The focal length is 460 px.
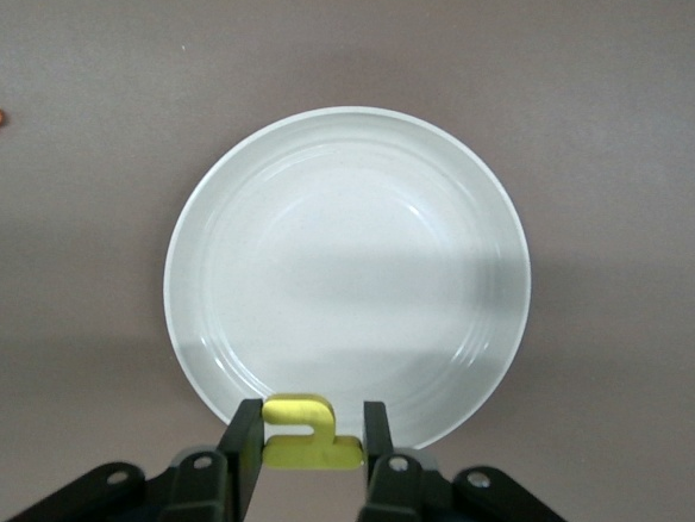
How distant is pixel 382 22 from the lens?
0.823 feet

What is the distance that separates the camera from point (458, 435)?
0.297 metres

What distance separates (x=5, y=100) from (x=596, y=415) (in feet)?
1.308

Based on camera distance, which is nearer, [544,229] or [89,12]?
[89,12]

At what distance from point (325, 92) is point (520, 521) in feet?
0.730

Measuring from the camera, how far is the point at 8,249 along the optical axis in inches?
10.00

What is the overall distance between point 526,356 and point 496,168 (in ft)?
0.393

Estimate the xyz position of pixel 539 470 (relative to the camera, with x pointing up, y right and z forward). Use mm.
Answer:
(-140, 129, 306)

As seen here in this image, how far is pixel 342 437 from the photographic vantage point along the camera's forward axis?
0.495 feet

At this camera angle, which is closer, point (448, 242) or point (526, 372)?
point (448, 242)

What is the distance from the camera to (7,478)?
0.906 ft

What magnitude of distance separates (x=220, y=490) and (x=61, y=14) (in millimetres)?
254

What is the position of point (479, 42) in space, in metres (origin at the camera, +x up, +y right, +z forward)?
(0.123, 0.074, 0.257)

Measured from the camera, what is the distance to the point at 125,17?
0.785 feet

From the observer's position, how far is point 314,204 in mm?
259

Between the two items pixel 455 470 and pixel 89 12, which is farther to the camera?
pixel 455 470

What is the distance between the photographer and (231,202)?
0.247m

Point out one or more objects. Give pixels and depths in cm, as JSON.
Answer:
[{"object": "beige plate", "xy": [348, 272], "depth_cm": 26.8}]
